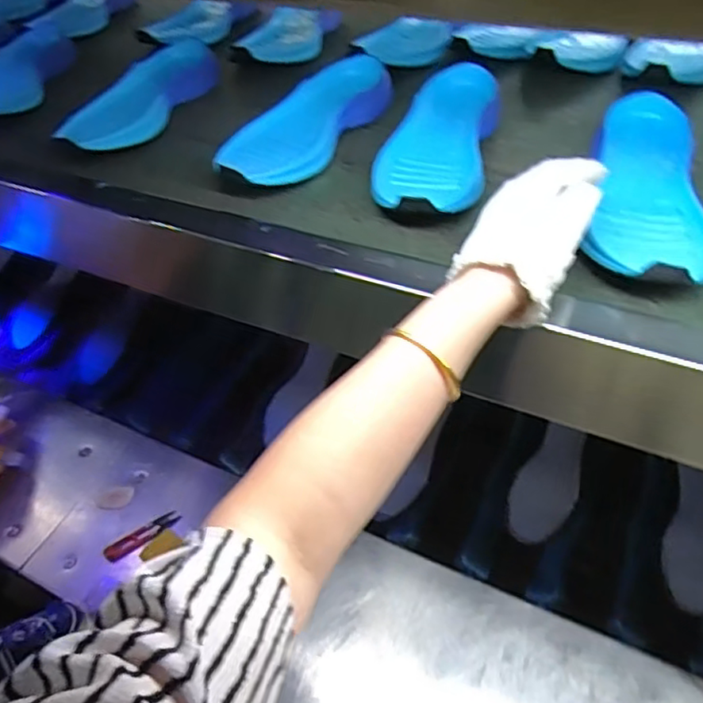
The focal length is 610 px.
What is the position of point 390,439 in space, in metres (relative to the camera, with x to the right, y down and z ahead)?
(0.023, 0.050, 0.354)

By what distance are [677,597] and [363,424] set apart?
2.045 feet

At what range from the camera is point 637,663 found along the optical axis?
66.4cm

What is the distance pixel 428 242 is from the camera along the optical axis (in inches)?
20.64

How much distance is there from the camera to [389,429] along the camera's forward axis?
1.145 feet

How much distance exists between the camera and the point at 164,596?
246 mm

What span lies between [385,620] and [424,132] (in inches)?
21.30

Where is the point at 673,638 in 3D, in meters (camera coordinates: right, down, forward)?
(0.385, 0.343, 0.735)

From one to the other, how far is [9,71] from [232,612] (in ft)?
2.745

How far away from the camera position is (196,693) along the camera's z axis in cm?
21.9

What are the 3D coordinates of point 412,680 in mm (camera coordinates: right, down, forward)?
(66, 358, 670)

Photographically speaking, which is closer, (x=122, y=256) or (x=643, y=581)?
(x=643, y=581)

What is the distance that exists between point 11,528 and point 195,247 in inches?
21.48

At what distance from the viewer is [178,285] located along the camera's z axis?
113.8cm

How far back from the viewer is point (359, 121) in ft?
2.222

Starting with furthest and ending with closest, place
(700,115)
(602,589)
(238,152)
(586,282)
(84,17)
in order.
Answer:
1. (84,17)
2. (602,589)
3. (700,115)
4. (238,152)
5. (586,282)

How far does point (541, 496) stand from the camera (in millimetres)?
833

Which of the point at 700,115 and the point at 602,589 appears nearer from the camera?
the point at 700,115

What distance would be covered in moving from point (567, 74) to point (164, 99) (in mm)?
491

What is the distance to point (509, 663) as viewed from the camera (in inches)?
26.49

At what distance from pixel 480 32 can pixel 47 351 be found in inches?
36.99

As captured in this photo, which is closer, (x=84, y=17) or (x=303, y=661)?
(x=303, y=661)

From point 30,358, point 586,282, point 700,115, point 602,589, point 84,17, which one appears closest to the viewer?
point 586,282
